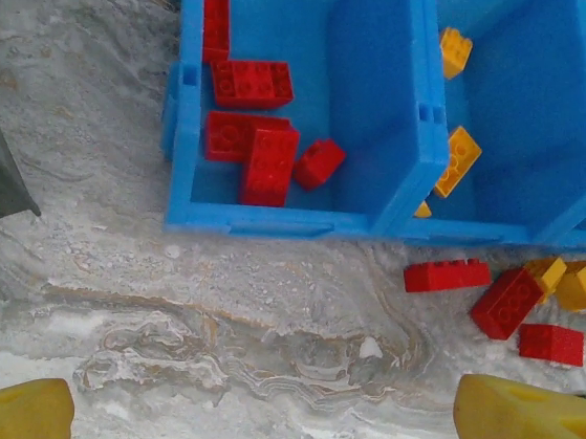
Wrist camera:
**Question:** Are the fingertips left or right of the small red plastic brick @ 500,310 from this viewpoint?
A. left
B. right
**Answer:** A

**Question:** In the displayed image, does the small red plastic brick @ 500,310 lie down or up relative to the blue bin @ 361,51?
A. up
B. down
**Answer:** B

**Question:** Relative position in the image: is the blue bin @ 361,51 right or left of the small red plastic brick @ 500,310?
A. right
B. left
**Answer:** B

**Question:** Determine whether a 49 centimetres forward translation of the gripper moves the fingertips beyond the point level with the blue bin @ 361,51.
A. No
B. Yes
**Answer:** B

